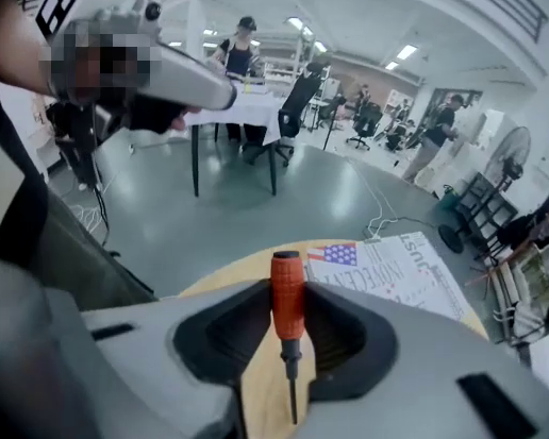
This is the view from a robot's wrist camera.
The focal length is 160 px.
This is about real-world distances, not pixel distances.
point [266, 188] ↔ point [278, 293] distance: 1.45 m
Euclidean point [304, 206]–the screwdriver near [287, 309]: 1.33 m
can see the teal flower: no
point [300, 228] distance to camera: 1.22 m
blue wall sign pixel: not found
